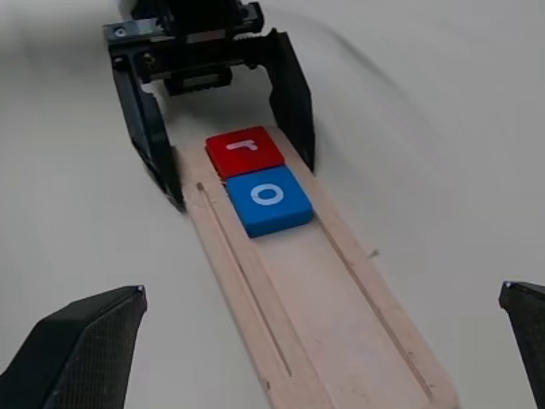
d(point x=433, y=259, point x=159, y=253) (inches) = 4.7
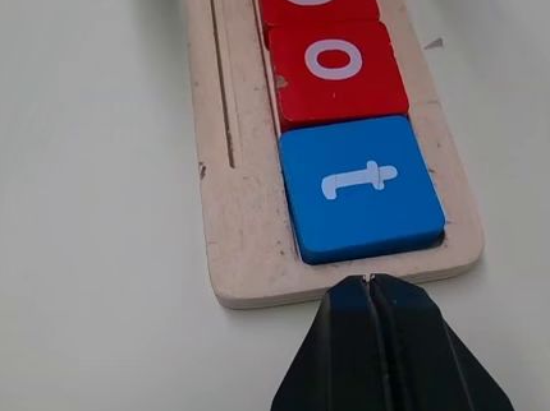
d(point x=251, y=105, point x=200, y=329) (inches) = 2.2
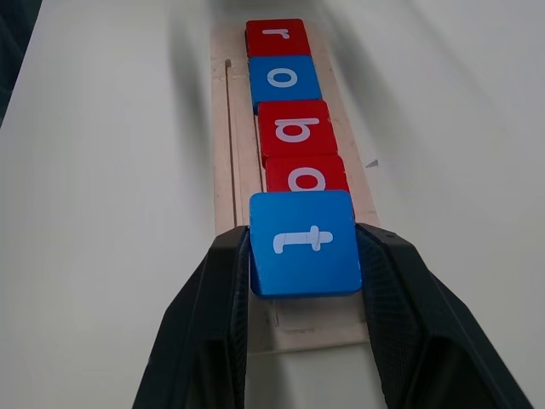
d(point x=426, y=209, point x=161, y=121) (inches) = 4.8
